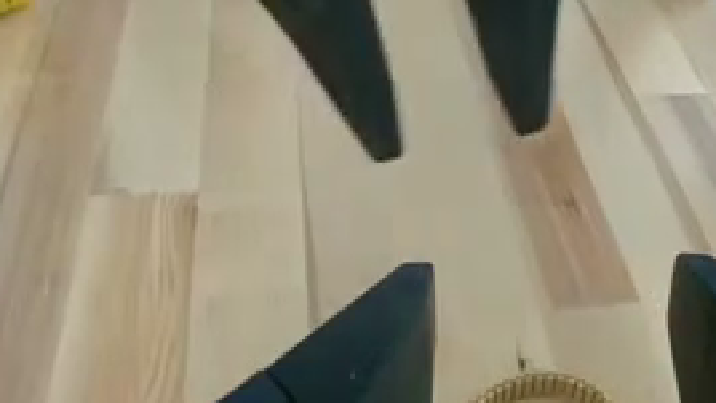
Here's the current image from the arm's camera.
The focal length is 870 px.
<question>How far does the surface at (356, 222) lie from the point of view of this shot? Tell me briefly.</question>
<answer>Its depth is about 374 millimetres.</answer>
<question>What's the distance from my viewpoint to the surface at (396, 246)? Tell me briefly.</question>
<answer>Maybe 366 millimetres.</answer>
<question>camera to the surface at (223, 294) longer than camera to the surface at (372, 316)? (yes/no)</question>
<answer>Yes</answer>
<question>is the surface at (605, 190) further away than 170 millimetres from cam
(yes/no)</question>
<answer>Yes</answer>
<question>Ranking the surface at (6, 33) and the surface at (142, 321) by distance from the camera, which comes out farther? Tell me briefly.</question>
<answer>The surface at (6, 33) is further away.</answer>
